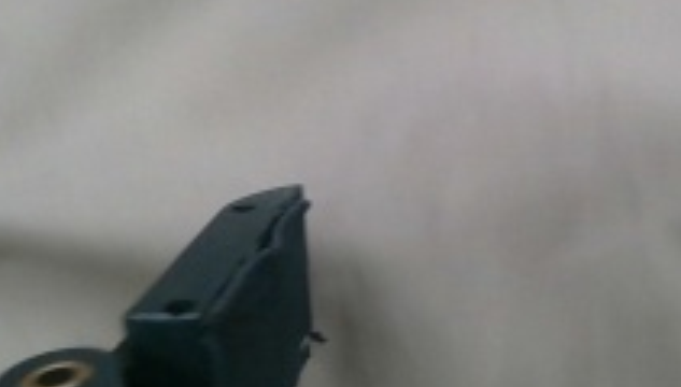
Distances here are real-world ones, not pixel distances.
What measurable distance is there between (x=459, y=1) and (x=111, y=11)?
81 mm

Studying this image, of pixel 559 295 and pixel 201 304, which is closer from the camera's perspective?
pixel 201 304

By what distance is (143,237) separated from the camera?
16.0 cm

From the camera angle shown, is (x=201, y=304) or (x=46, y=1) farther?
(x=46, y=1)

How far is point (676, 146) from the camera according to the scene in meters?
0.142

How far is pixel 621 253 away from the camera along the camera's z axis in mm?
140

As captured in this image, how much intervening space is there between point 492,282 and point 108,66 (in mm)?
99

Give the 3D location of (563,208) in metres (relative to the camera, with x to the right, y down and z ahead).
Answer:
(0.047, 0.003, 0.144)

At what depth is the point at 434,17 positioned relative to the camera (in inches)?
6.40

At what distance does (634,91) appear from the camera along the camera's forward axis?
0.145m

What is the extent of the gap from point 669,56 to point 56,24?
0.140 m

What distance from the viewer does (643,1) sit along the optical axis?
15.3 cm

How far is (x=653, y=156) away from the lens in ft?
0.468

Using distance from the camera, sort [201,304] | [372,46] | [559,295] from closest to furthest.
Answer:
[201,304]
[559,295]
[372,46]

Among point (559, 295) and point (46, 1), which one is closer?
point (559, 295)

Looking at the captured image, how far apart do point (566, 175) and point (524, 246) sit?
0.018 m

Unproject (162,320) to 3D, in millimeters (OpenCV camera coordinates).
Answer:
(-17, 12, 71)

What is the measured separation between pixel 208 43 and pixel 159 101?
0.017m

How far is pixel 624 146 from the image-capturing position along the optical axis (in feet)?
0.472

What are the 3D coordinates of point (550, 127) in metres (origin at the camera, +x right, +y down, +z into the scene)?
(0.045, -0.014, 0.147)

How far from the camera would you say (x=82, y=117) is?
0.167 metres

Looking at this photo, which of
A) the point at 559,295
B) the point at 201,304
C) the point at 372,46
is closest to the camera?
the point at 201,304
